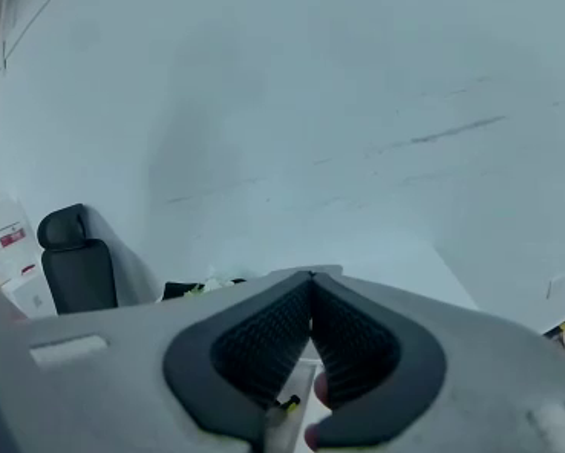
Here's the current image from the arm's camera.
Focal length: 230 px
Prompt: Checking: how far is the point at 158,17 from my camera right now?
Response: 18.8 inches

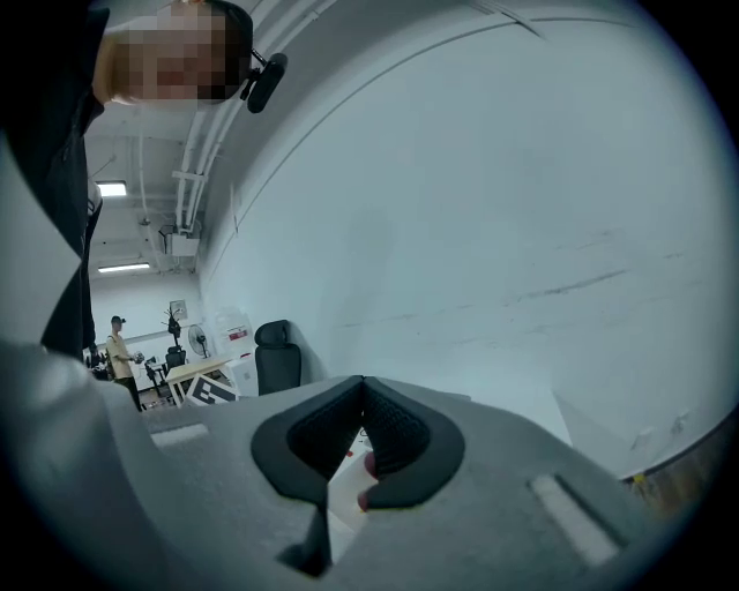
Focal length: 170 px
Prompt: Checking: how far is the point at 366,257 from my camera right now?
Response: 26.2 inches

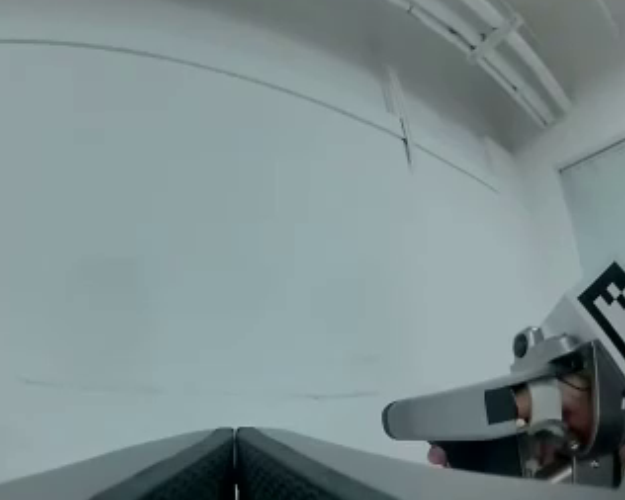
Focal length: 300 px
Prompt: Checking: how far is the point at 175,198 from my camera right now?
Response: 29.9 inches

